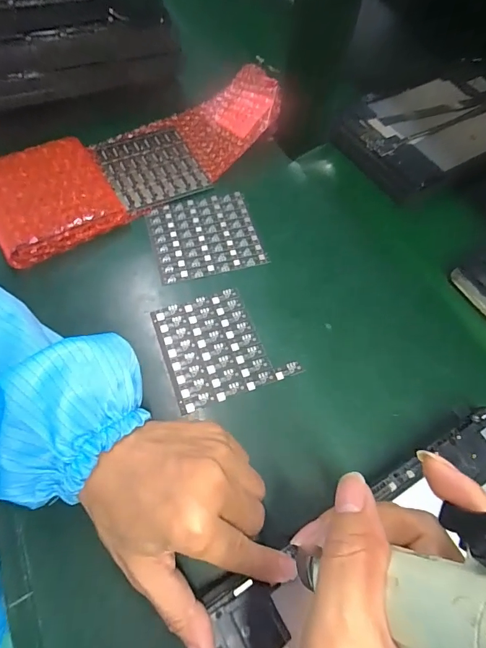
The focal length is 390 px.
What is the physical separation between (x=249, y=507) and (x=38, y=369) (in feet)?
0.47

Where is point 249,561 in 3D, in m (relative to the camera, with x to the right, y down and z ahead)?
(0.004, 0.130, 0.218)

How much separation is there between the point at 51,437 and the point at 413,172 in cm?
41.3

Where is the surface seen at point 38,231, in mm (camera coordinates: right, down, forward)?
(-178, -81, 342)

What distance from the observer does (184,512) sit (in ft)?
0.64

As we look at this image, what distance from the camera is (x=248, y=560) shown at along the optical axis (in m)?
0.22

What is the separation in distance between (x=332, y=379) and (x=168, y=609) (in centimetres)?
19.0

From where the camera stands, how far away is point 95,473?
0.22 m

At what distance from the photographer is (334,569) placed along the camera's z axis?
5.32 inches

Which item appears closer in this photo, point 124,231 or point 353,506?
point 353,506

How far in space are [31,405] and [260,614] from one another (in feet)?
0.57

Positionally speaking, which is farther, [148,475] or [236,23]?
[236,23]

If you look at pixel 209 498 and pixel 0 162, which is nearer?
pixel 209 498

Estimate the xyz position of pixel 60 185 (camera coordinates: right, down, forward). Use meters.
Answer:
(-0.171, -0.130, 0.368)

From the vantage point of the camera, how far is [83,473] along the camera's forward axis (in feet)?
0.71

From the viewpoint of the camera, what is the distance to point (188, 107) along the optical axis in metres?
0.46

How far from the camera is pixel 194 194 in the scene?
400mm

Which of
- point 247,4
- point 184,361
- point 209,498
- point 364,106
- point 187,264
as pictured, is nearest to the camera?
point 209,498

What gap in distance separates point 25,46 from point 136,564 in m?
0.43

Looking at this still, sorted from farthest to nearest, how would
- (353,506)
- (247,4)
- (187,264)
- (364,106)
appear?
(247,4), (364,106), (187,264), (353,506)

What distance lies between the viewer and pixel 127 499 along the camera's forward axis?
210 millimetres

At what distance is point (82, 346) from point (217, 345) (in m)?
0.12

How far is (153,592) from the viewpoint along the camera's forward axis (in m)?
0.21
